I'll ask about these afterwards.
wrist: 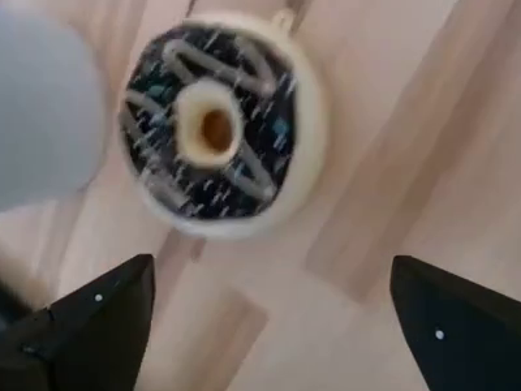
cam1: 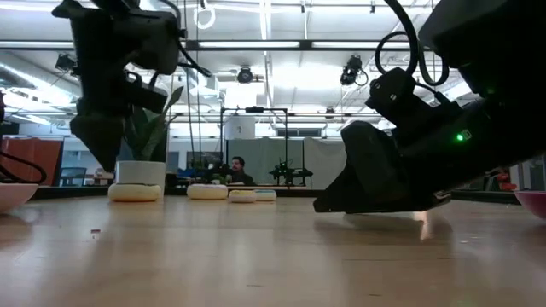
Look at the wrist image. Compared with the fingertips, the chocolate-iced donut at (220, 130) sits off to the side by 1.6 centimeters left.
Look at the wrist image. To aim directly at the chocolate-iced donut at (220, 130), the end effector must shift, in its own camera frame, up.
